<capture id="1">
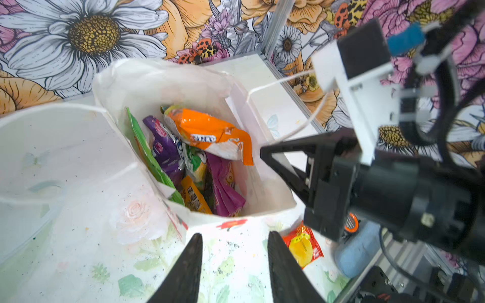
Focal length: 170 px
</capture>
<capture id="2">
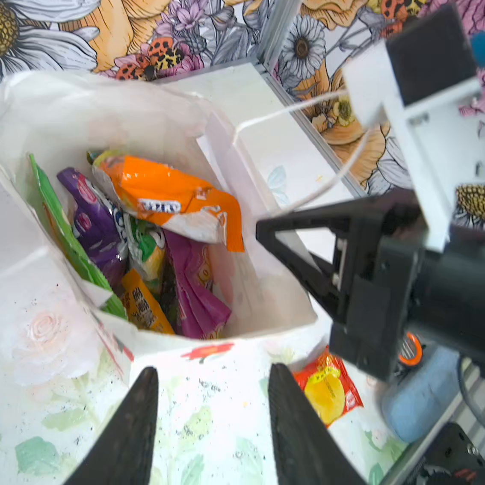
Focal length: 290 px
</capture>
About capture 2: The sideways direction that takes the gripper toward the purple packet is left.
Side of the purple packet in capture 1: left.
